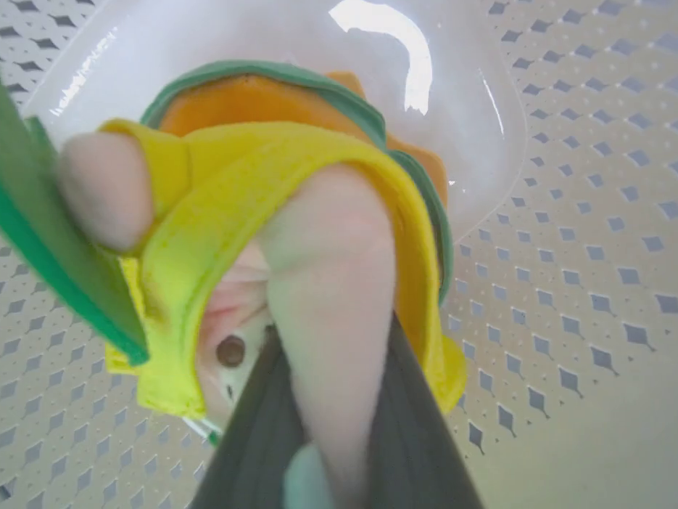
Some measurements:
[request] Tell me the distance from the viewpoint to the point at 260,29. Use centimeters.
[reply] Looks like 15.9 cm.
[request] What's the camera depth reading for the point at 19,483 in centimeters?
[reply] 14.1 cm or so.
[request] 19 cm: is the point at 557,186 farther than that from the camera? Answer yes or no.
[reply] No.
